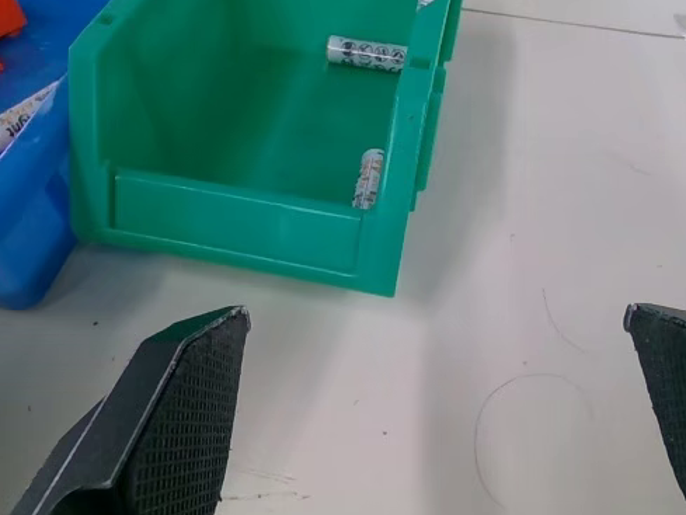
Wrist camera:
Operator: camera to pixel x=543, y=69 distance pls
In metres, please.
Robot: 0.33
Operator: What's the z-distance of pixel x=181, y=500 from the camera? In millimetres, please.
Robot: 68
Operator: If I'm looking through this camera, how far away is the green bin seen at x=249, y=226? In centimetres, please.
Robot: 20
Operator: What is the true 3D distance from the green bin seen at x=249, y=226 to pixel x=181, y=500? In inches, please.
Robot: 6
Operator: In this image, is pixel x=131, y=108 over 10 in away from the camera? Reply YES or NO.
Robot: NO
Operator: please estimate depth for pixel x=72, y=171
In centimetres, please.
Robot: 21
